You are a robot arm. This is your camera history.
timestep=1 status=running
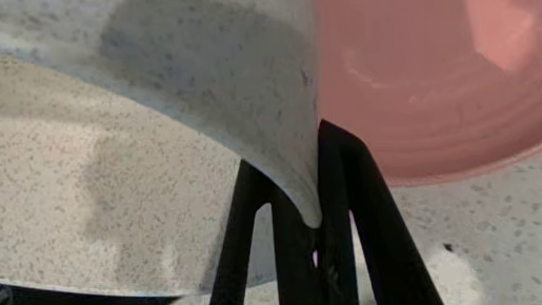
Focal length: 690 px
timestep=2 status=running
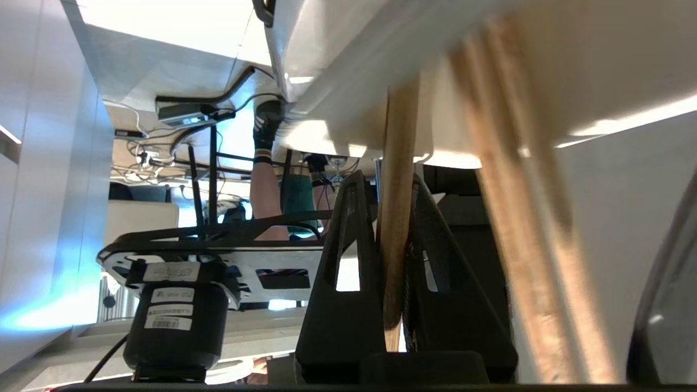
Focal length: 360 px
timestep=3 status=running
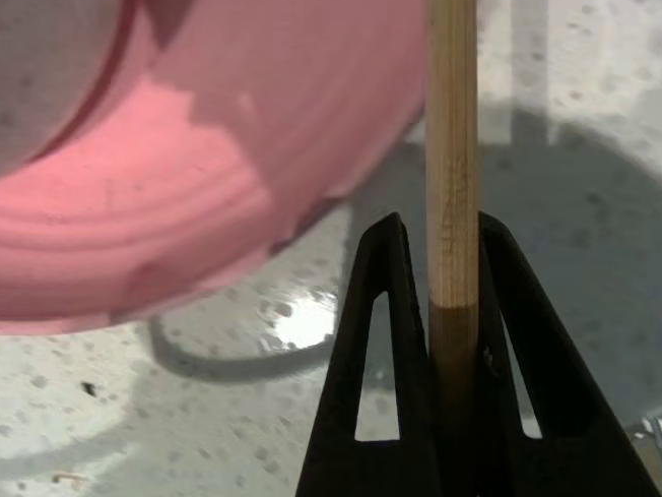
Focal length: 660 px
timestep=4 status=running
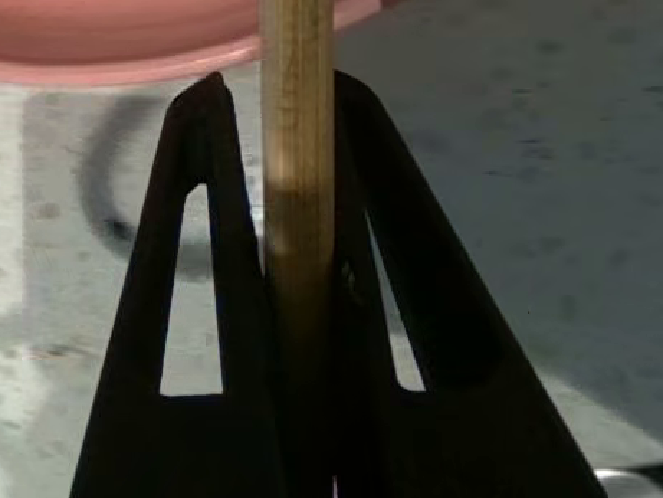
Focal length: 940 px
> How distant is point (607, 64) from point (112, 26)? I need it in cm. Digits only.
7.0
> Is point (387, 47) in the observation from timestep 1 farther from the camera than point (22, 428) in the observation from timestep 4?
Yes.
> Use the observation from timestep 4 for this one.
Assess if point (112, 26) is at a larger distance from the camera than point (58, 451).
No.
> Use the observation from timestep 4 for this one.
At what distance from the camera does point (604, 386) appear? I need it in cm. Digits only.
14.7
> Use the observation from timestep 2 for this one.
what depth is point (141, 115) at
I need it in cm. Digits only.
143.4
